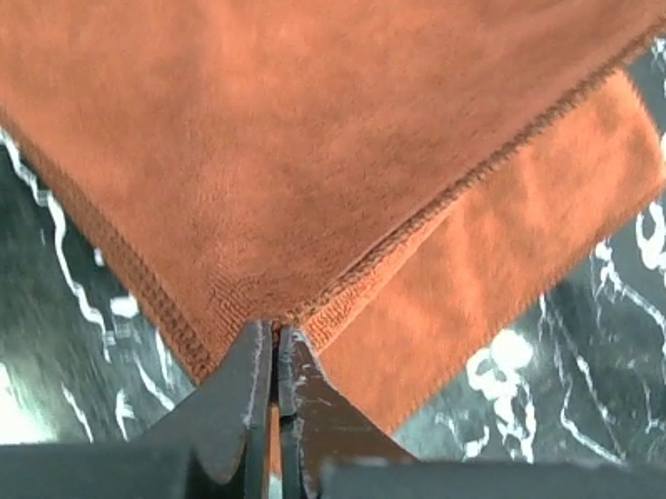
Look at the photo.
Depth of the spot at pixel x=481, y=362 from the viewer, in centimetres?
34 centimetres

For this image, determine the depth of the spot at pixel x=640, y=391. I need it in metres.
0.38 metres

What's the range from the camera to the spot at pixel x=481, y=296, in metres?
0.34 metres

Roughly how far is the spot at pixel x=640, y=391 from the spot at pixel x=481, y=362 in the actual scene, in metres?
0.11 metres

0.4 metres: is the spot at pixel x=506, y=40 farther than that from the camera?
No

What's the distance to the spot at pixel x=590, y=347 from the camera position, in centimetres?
37 centimetres

